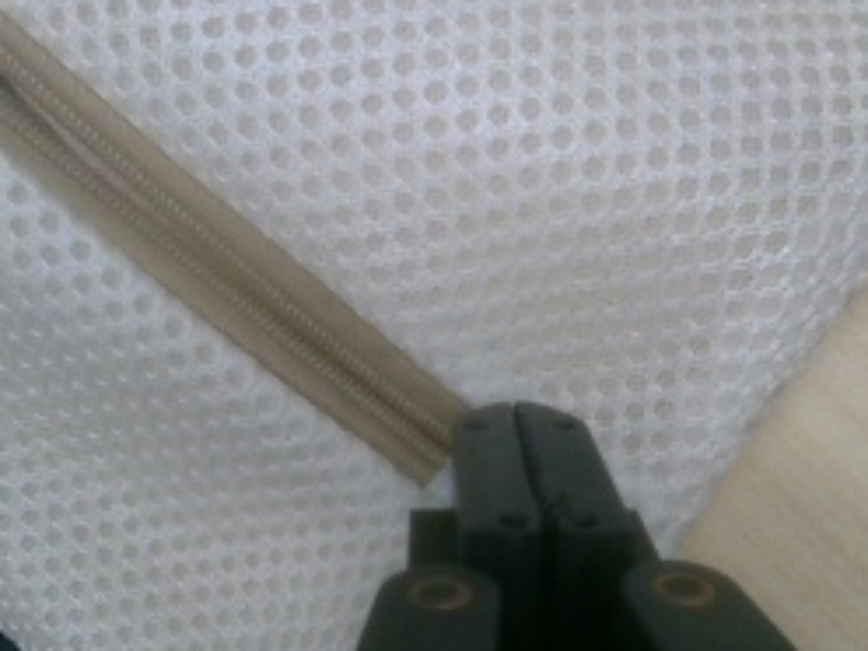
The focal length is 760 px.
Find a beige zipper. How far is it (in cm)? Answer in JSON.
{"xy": [194, 260], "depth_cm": 11.2}
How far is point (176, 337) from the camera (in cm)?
11.0
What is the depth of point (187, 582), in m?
0.097
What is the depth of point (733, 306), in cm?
10.9
